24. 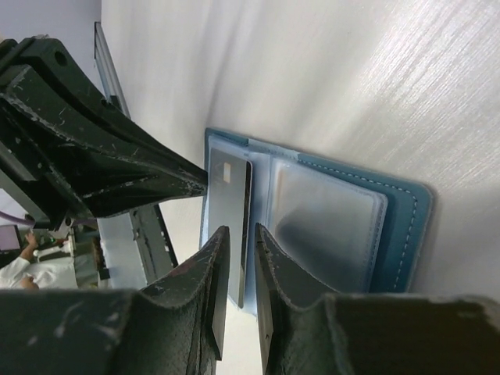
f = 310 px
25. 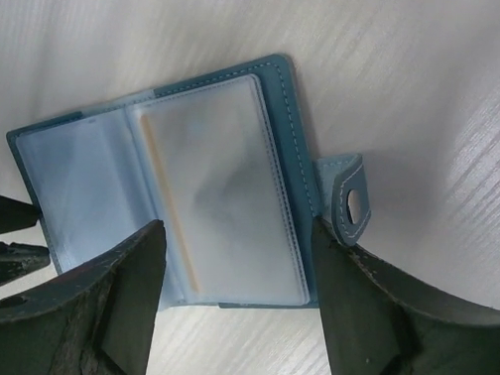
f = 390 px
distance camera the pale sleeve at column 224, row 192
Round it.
about 16cm
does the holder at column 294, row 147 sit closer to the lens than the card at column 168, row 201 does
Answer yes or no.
yes
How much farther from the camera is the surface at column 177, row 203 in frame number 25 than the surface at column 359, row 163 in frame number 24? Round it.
6cm
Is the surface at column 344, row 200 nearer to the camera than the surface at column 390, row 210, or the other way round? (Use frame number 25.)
the surface at column 344, row 200
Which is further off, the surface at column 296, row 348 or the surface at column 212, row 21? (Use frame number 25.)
the surface at column 296, row 348
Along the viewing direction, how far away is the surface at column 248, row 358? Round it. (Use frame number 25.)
about 19cm
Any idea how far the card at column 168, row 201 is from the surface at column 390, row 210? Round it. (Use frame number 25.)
about 9cm
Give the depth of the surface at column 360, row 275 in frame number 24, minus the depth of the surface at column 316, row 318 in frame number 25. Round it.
-6cm
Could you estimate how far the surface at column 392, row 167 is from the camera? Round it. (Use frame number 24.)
about 10cm
